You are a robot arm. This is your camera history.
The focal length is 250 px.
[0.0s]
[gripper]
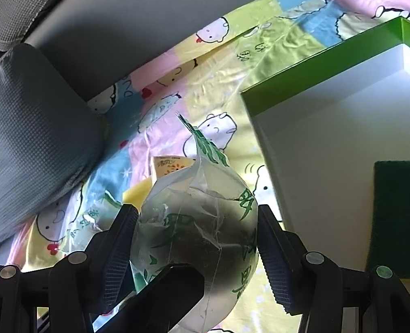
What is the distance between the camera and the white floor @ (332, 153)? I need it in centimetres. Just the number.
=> 21.7
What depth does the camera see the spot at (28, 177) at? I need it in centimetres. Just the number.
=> 40.6
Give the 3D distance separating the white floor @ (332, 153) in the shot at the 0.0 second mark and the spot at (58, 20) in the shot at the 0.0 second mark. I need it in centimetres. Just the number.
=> 60.7
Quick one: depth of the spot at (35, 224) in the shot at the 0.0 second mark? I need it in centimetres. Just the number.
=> 45.8
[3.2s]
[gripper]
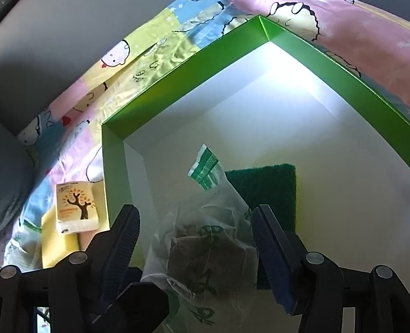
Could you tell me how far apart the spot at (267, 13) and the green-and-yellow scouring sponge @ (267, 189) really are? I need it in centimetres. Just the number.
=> 35.8
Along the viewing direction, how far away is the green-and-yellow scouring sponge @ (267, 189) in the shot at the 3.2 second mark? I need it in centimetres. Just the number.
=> 17.5
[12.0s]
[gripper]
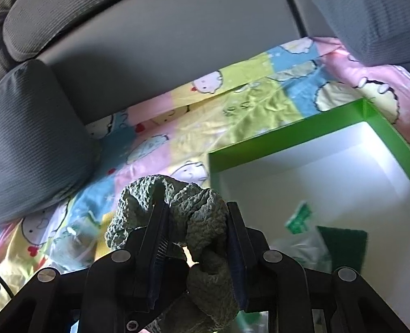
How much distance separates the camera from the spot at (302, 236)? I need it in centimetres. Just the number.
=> 15.0
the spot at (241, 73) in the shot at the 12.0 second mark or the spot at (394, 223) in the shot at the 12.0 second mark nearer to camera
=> spot at (394, 223) in the shot at the 12.0 second mark
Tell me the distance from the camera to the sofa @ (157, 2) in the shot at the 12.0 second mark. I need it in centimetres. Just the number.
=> 48.0
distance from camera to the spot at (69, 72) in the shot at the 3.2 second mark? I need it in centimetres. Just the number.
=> 48.7
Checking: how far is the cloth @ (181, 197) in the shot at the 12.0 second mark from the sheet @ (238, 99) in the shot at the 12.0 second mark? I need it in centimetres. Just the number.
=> 40.4
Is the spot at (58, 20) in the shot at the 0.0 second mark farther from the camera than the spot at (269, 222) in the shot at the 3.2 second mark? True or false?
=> True
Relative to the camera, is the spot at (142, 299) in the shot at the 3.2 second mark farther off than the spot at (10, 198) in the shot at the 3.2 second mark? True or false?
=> False
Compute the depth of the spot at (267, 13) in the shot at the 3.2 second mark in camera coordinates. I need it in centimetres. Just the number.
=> 37.7
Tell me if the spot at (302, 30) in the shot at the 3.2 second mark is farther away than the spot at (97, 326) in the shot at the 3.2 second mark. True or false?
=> True
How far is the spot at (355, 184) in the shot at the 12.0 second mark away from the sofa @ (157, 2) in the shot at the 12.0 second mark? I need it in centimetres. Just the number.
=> 54.1
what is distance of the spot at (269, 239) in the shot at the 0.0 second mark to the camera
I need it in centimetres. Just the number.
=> 9.6
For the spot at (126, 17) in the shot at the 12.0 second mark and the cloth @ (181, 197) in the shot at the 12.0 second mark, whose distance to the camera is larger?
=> spot at (126, 17) in the shot at the 12.0 second mark
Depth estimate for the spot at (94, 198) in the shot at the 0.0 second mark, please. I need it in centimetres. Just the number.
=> 40.0
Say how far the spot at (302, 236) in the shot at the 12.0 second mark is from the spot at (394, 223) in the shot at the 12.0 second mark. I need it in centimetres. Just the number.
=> 14.0
